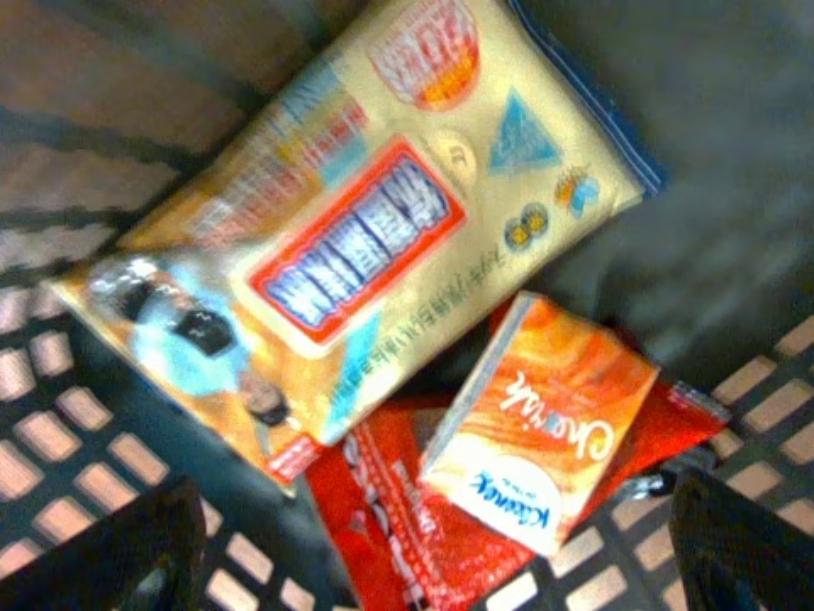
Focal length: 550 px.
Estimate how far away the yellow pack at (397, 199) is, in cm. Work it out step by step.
Real span ≈ 21.2 cm
Endpoints: (173, 396), (564, 54)
Span in pixels = √((564 - 173)² + (396 - 54)²) = 519 px
Distance from the camera = focal length × real span / span in pixels = 550 × 21.2 / 519 = 22.5 cm
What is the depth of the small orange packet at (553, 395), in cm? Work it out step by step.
Real span ≈ 7.5 cm
Endpoints: (480, 520), (594, 326)
Span in pixels = √((594 - 480)² + (520 - 326)²) = 225 px
Distance from the camera = focal length × real span / span in pixels = 550 × 7.5 / 225 = 18.3 cm
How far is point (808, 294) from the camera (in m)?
0.260
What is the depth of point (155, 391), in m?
0.253
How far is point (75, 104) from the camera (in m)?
0.134
